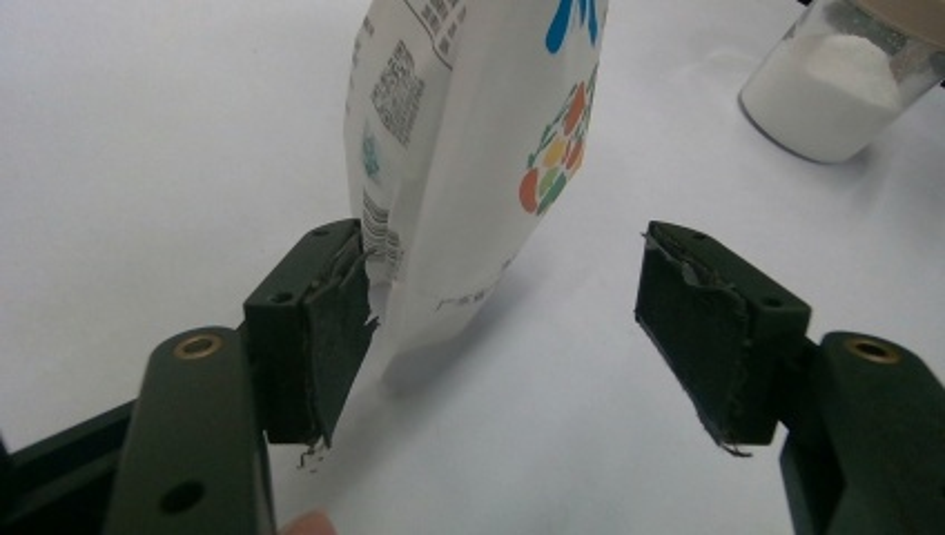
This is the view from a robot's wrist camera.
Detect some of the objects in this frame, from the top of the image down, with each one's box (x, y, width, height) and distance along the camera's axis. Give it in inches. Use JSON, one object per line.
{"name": "white plastic bag", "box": [345, 0, 261, 352], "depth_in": 3.4}
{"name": "glass jar", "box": [740, 0, 205, 163], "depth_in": 10.0}

